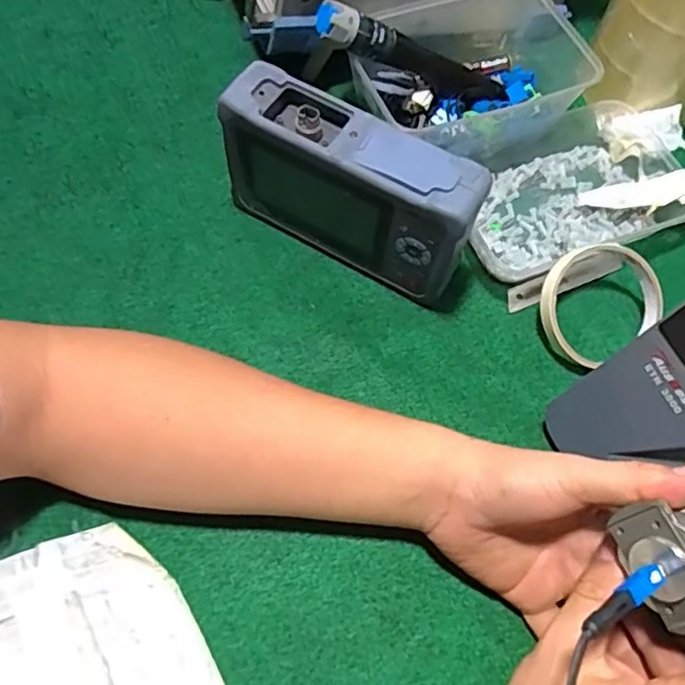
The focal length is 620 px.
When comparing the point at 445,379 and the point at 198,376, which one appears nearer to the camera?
the point at 198,376

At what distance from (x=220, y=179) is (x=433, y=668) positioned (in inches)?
14.27

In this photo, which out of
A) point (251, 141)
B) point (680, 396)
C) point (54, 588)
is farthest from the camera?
point (251, 141)

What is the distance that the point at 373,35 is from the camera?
43.4 cm

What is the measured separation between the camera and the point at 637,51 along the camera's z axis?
0.485 m

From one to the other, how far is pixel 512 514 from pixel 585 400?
86 millimetres

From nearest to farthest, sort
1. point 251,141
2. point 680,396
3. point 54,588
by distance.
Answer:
point 680,396, point 54,588, point 251,141

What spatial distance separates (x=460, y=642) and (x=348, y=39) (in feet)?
1.294

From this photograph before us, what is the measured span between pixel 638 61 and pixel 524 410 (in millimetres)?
306

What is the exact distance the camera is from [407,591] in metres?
0.363

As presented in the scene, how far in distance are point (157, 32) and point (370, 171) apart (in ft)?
1.021

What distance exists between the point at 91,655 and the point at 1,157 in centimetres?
36.0

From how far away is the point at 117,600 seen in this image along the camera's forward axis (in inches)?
13.52

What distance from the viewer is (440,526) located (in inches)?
13.35

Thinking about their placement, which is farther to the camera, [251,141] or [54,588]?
[251,141]

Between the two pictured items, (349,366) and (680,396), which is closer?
(680,396)

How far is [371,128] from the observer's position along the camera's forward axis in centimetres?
37.3

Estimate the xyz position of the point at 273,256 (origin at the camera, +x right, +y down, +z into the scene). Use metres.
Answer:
(-0.050, -0.063, 0.449)

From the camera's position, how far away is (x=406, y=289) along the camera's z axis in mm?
435

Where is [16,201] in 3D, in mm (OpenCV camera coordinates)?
(-240, -104, 458)

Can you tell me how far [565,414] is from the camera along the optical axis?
1.210 ft

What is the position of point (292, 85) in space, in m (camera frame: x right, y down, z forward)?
(-0.031, -0.162, 0.387)

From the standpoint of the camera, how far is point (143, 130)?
490 mm
